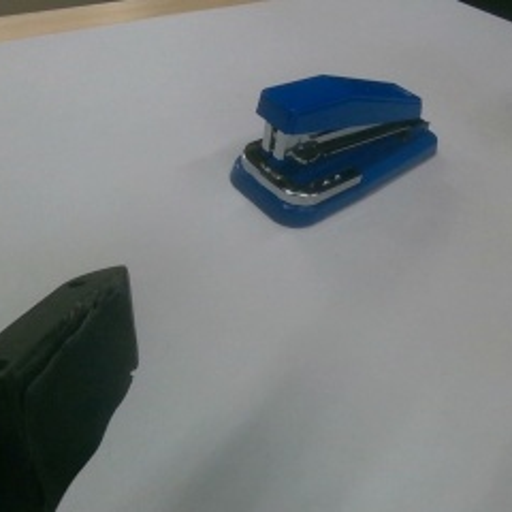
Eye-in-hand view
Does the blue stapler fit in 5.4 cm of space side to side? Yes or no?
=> no
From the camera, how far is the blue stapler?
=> 24.7 cm
